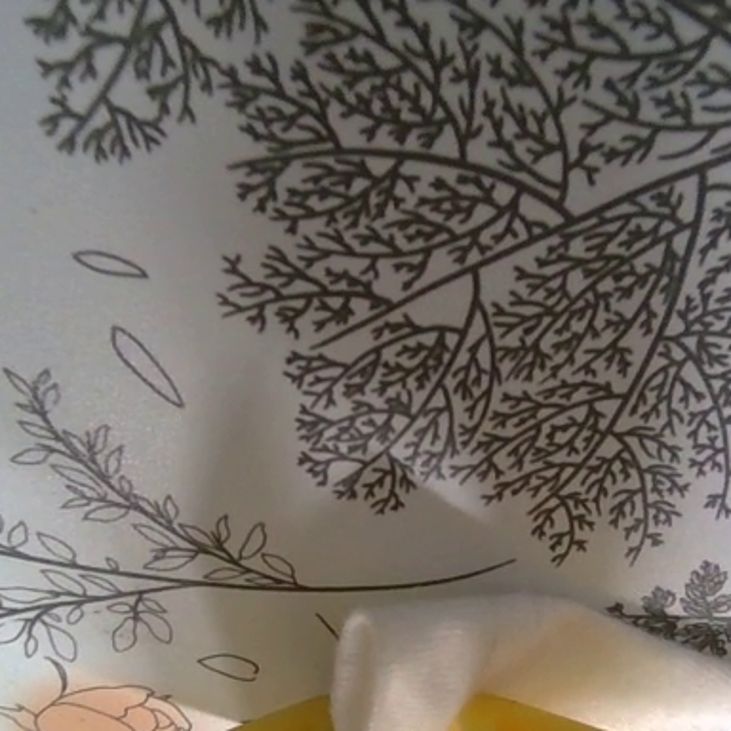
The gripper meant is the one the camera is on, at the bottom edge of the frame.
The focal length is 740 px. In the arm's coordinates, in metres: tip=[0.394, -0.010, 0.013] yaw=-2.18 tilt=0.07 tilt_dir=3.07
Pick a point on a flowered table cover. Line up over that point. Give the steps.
Flowered table cover: at (543, 278)
Going straight down, the gripper lands at: (411, 721)
Gap right in the image ≈ 0.011 m
Gap up in the image ≈ 0.058 m
Image right, in the arm's axes = (cos(yaw), sin(yaw)) = (cos(-2.18), sin(-2.18)) = (-0.572, -0.820)
Image up, in the arm's axes = (-sin(yaw), cos(yaw)) = (0.820, -0.572)
Move = gap right × image right + gap up × image up = 0.011 × (-0.572, -0.820) + 0.058 × (0.820, -0.572) = (0.041, -0.042) m
Target = tip + move = (0.394, -0.010) + (0.041, -0.042) = (0.435, -0.052) m
Distance to move = √(0.041² + (-0.042)²) = 0.059 m
Already lined up (within 0.02 m)? 0.059 ≥ 0.02, so no
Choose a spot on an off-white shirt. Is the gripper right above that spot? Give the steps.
Off-white shirt: at (695, 688)
Going straight down, the gripper lands at: (411, 721)
Gap right in the image ≈ 0.034 m
Gap up in the image ≈ 0.007 m
Image right, in the arm's axes = (cos(yaw), sin(yaw)) = (cos(-2.18), sin(-2.18)) = (-0.572, -0.820)
Image up, in the arm's axes = (-sin(yaw), cos(yaw)) = (0.820, -0.572)
Move = gap right × image right + gap up × image up = 0.034 × (-0.572, -0.820) + 0.007 × (0.820, -0.572) = (-0.014, -0.032) m
Target = tip + move = (0.394, -0.010) + (-0.014, -0.032) = (0.380, -0.042) m
Distance to move = √((-0.014)² + (-0.032)²) = 0.035 m
Lined up (within 0.02 m)? 0.035 ≥ 0.02, so no
